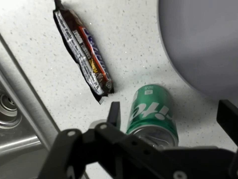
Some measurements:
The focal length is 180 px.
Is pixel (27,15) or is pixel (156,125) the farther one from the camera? pixel (27,15)
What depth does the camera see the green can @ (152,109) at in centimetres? about 19cm
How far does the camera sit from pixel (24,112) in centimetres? about 32cm
